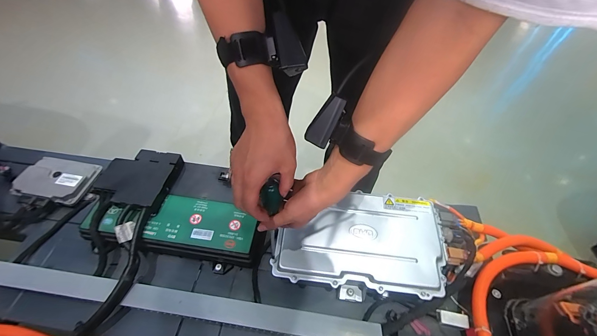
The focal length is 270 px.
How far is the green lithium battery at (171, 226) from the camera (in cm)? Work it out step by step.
Endpoints: (89, 210), (264, 239)
Real size: about 38.2 cm
Size in pixels = sqrt((264 - 89)^2 + (239 - 210)^2) = 177 px
Distance from the camera = focal length * real size / size in pixels = 270 * 38.2 / 177 = 58.3 cm
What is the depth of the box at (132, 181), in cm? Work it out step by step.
Endpoints: (95, 180), (176, 179)
Real size: about 17.9 cm
Size in pixels = sqrt((176 - 95)^2 + (180 - 179)^2) = 81 px
Distance from the camera = focal length * real size / size in pixels = 270 * 17.9 / 81 = 59.7 cm
